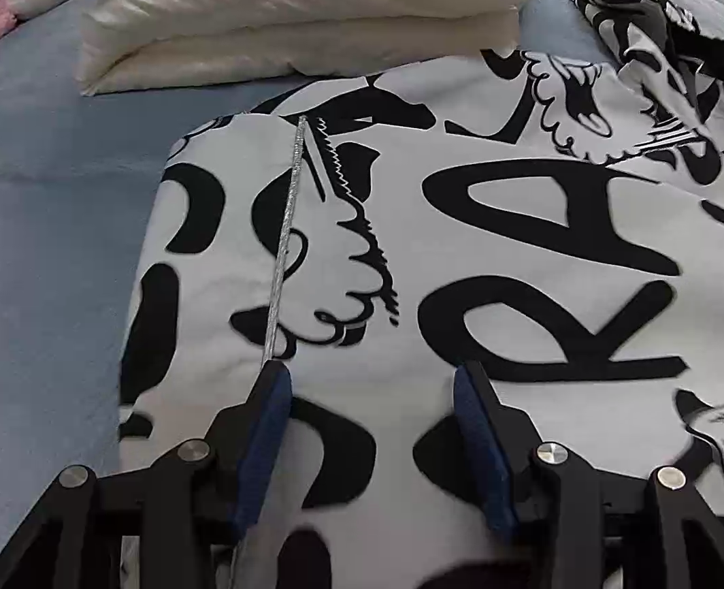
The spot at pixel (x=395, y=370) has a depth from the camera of 0.120 m.
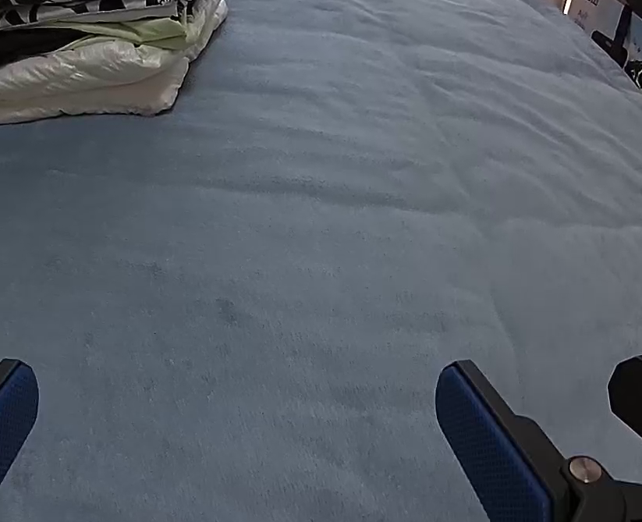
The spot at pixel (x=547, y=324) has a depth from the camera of 0.373 m.
